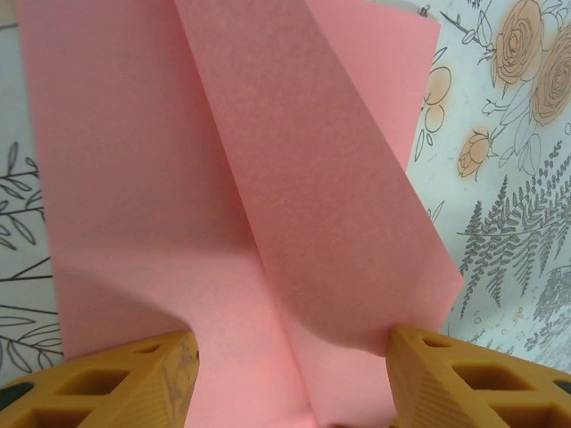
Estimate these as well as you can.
Prompt: Is the paper at x=223, y=223 to the gripper's left or to its right?
Response: left

Prompt: wrist cam: the paper at x=223, y=223 above or below the jaws' center line, how far
Answer in centimeters. Round it.
Response: up 3 cm

